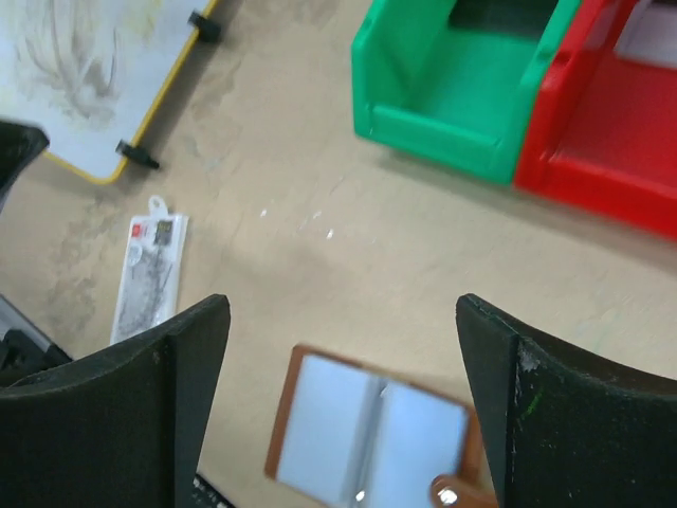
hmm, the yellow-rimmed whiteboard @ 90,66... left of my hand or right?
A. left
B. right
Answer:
A. left
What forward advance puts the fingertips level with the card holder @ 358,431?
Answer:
0.6 centimetres
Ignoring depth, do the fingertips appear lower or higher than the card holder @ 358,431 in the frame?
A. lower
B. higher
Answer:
B. higher
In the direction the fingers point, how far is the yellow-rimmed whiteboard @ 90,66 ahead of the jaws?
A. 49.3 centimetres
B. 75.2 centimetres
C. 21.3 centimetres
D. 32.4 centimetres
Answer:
D. 32.4 centimetres
